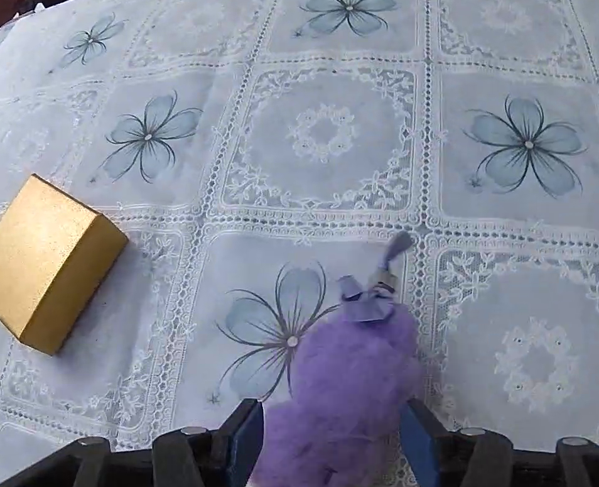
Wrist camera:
Question: What's the range from the camera to the spot at (x=137, y=349)? Report lengths in centimetres.
Answer: approx. 25.1 centimeters

Question: Straight-line distance, the spot at (x=505, y=195) to the spot at (x=134, y=302)? Report lengths in centimetres.
Answer: approx. 22.4 centimeters

Question: I want to know how far the spot at (x=101, y=168) is from the camera. Report lengths in centimetres.
Answer: approx. 32.1 centimeters

Question: How far is the spot at (x=134, y=302) beyond the spot at (x=232, y=476) as seen from the camera? Report lengths in centimetres.
Answer: approx. 16.9 centimeters

